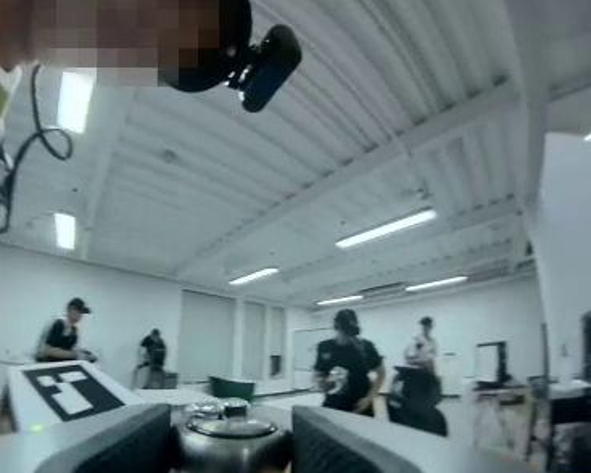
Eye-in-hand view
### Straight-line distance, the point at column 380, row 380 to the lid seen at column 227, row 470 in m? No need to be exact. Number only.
1.8

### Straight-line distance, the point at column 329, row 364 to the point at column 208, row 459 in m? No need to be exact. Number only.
1.7

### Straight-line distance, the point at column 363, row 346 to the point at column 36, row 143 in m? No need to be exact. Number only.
3.1

